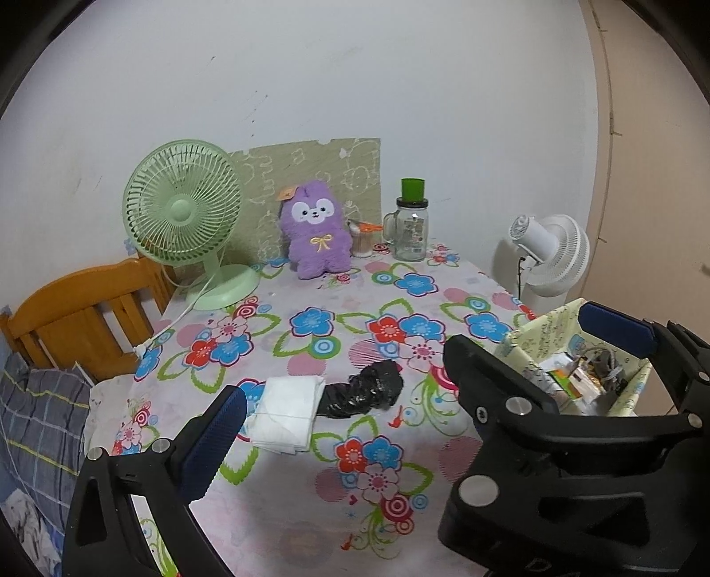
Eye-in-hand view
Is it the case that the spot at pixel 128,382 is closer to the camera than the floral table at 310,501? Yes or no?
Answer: No
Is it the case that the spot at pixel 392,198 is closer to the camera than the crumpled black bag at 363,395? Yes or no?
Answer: No
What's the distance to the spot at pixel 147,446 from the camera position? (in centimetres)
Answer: Estimated at 23.4 centimetres.
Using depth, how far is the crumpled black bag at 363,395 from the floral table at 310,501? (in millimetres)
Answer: Just about 125 millimetres.
